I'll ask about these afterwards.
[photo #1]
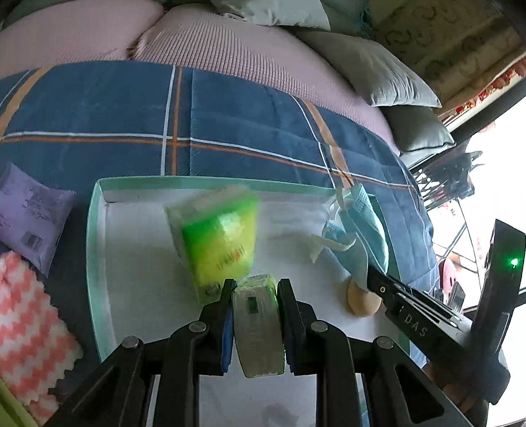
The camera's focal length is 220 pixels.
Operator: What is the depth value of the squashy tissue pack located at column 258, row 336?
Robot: Approx. 89 millimetres
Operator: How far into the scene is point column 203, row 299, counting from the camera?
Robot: Approx. 121 millimetres
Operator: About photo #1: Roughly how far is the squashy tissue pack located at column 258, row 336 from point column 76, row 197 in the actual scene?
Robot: Approx. 156 millimetres
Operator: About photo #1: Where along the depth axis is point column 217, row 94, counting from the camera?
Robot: Approx. 234 millimetres
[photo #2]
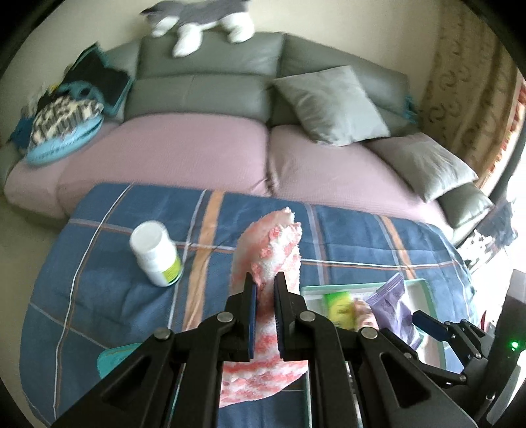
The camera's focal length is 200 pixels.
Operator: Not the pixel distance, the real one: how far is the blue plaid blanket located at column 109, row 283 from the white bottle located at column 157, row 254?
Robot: Approx. 138 millimetres
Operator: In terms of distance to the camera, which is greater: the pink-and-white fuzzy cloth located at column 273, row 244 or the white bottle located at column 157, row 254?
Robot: The white bottle
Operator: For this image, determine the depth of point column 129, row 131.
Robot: Approx. 616 millimetres
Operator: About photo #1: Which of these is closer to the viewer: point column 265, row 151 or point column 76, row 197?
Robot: Point column 76, row 197
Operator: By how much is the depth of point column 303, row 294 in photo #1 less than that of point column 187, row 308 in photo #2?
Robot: 84 millimetres
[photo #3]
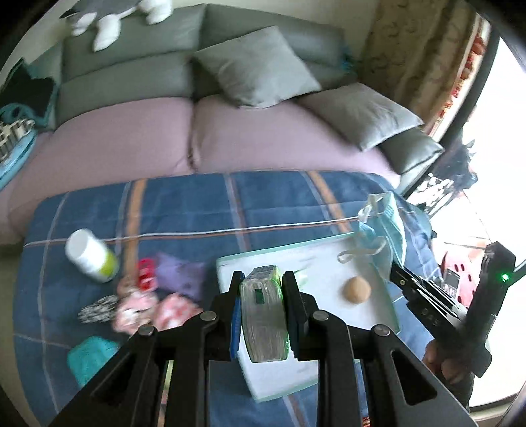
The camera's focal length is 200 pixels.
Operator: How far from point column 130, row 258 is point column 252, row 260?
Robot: Approx. 218 millimetres
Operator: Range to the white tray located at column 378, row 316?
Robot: Approx. 317 millimetres
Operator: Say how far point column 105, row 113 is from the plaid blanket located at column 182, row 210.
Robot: Approx. 662 millimetres
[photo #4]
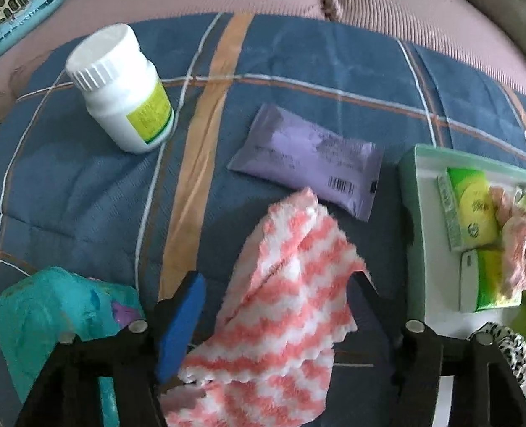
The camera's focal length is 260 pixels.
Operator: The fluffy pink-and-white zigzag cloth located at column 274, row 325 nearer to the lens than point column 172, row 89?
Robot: Yes
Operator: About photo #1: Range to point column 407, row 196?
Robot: Approx. 361 millimetres
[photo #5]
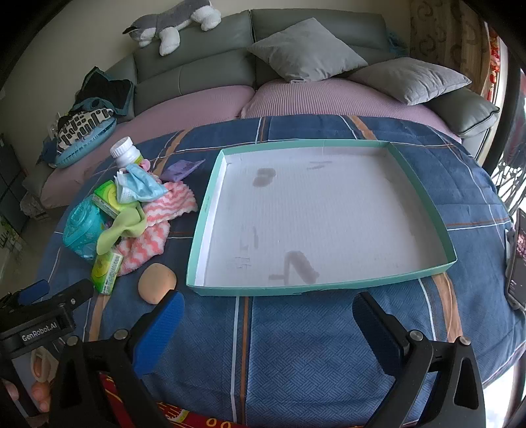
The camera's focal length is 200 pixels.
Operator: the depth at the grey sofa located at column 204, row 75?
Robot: Approx. 777 millimetres
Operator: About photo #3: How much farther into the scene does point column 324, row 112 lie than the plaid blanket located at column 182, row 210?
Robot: Approx. 329 millimetres
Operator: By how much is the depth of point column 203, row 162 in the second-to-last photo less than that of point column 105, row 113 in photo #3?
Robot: 384 millimetres
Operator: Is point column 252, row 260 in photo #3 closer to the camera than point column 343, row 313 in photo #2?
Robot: No
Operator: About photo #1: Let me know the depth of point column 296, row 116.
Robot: Approx. 298 millimetres
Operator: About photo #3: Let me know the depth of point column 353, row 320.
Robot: Approx. 308 millimetres
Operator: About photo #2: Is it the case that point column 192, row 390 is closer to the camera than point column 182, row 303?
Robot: Yes
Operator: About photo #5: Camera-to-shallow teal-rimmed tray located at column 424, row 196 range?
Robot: Approx. 207 millimetres
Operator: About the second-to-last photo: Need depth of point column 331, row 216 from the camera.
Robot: Approx. 169 millimetres
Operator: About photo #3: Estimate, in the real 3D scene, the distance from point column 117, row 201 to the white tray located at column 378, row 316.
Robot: Approx. 589 millimetres
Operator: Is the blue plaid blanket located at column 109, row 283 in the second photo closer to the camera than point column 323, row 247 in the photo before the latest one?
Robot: No
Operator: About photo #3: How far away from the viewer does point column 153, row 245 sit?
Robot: Approx. 321 millimetres
